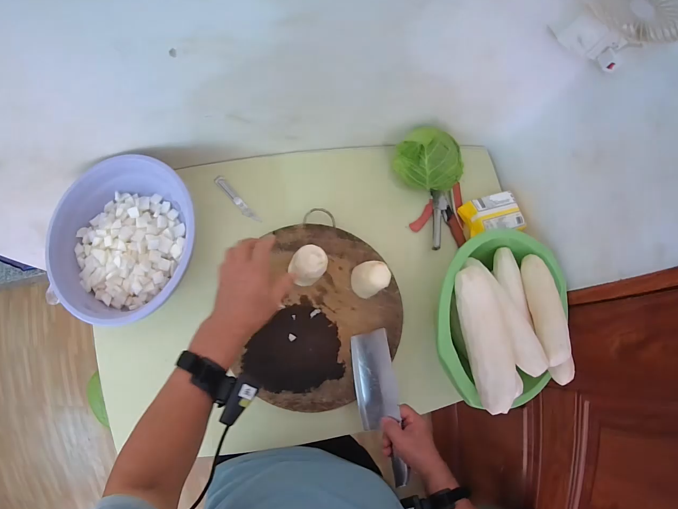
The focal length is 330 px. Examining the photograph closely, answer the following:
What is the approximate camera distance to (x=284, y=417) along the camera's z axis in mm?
648

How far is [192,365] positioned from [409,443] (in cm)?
33.7

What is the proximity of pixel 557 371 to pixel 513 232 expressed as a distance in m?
0.28

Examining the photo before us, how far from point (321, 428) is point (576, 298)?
2.001 ft

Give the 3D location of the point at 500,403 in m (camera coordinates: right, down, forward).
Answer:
(0.268, 0.235, 0.450)

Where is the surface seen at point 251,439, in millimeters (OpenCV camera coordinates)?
(-193, 420, 645)

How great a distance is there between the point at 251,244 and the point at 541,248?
0.55 meters

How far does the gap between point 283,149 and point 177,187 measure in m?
0.20

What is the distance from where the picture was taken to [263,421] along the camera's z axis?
2.136 ft

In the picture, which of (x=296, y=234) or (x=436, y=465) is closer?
(x=436, y=465)

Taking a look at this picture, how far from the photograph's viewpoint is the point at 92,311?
0.45m

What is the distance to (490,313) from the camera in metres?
0.48

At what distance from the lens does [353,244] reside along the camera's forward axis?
61.0 centimetres

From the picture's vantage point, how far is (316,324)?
0.56m

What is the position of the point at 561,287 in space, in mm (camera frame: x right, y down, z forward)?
(465, 63, 569)

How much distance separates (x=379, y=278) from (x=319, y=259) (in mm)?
99

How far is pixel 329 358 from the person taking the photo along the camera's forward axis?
0.55 metres

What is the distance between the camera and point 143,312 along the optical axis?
1.515ft

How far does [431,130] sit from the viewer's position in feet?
1.96
